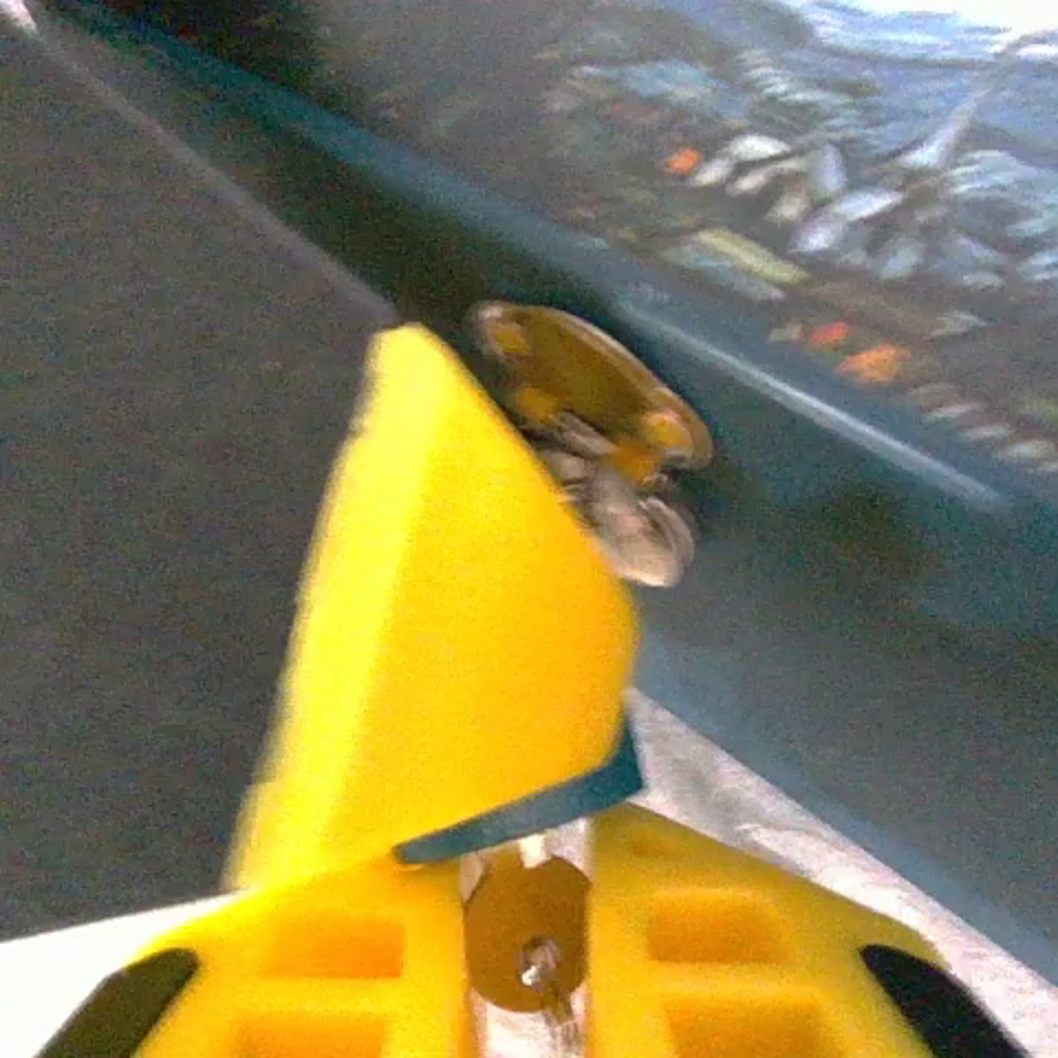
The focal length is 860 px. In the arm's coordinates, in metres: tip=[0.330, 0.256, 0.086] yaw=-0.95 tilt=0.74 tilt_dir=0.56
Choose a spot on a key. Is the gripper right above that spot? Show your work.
Key: pixel (523, 944)
Where the gripper would land: (526, 855)
Gap right in the picture ≈ -0.002 m
Gap up in the picture ≈ -0.007 m
Picture right, in the arm's axes = (cos(yaw), sin(yaw)) = (cos(-0.95), sin(-0.95)) = (0.582, -0.813)
Picture up, in the arm's axes = (-sin(yaw), cos(yaw)) = (0.813, 0.582)
Move = gap right * picture right + gap up * picture up = -0.002 * (0.582, -0.813) + (-0.007) * (0.813, 0.582) = (-0.007, -0.002) m
Target = tip + move = (0.330, 0.256) + (-0.007, -0.002) = (0.323, 0.254) m
Length of the move = sqrt((-0.007)^2 + (-0.002)^2) = 0.007 m
Lined up (within 0.02 m)? 0.007 < 0.02, so yes
